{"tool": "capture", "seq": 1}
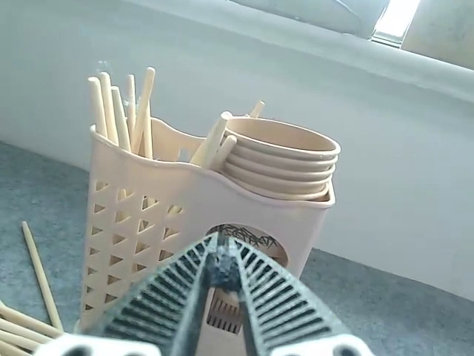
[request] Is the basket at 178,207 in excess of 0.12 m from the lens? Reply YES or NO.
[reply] YES
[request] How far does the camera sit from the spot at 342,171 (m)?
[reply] Around 0.443 m
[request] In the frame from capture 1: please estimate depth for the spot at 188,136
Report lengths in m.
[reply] Around 0.252 m
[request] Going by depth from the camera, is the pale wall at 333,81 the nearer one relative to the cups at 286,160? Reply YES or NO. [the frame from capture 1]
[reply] NO
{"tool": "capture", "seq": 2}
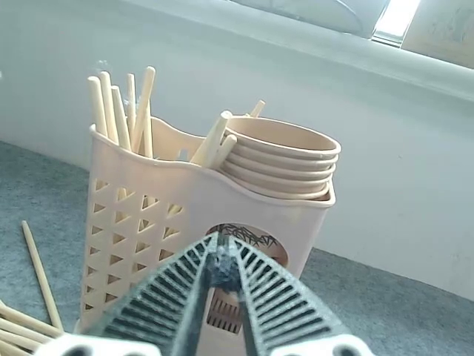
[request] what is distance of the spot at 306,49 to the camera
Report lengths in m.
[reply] Around 0.400 m
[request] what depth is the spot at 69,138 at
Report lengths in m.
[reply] Around 0.524 m
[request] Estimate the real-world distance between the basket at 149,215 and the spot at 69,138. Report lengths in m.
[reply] Around 0.405 m
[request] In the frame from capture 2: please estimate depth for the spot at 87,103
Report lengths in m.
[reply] Around 0.501 m
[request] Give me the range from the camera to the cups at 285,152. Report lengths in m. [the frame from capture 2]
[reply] Around 0.167 m
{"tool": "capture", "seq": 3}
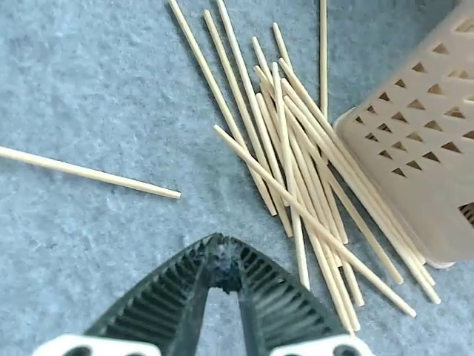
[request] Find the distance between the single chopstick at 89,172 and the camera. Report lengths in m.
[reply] Around 0.215 m
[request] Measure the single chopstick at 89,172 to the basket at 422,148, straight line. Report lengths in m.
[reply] Around 0.211 m
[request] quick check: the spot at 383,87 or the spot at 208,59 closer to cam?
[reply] The spot at 383,87
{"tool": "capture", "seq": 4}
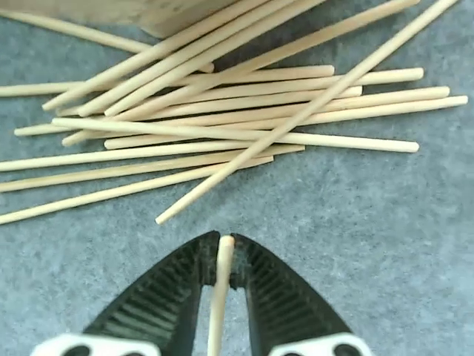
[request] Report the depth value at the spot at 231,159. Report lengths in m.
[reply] Around 0.190 m
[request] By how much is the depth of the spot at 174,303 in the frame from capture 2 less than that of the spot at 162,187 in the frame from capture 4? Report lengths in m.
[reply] 0.113 m
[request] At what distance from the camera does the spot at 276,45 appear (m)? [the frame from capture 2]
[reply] Around 0.409 m
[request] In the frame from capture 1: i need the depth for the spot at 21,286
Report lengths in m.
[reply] Around 0.274 m
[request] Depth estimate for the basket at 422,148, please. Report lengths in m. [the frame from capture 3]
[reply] Around 0.210 m
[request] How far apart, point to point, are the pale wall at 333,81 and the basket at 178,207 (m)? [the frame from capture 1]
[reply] Around 0.299 m
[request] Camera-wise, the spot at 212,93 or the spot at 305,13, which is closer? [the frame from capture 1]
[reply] The spot at 305,13
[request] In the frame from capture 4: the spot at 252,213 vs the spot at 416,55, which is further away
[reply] The spot at 252,213
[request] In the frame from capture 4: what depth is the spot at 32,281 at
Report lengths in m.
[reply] Around 0.242 m
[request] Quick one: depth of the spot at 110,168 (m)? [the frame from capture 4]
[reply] Around 0.201 m
